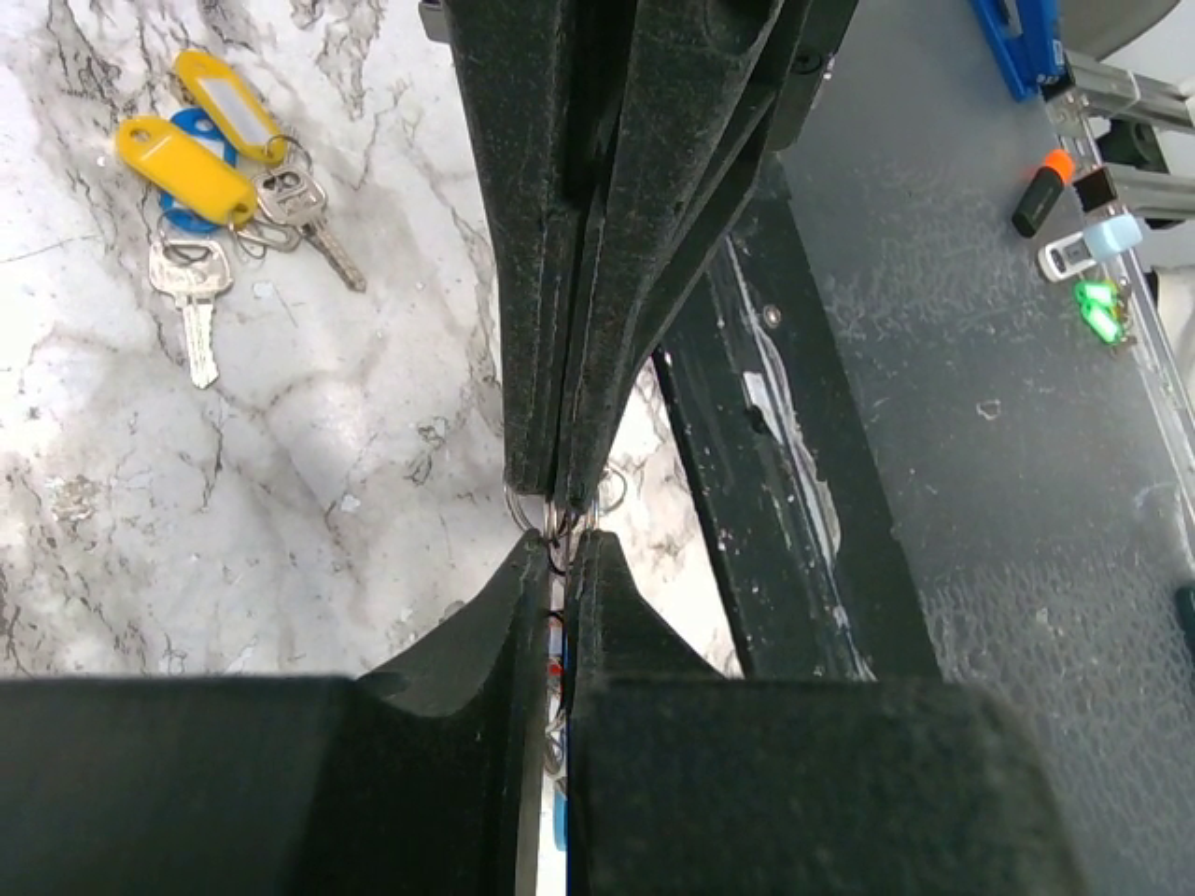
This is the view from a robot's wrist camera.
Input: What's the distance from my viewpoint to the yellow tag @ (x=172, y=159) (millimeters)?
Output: 249 mm
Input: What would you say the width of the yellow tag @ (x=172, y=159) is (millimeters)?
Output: 20 mm
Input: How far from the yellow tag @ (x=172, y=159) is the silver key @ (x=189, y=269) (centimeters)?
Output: 3.8 cm
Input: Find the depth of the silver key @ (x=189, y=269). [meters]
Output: 0.249 m
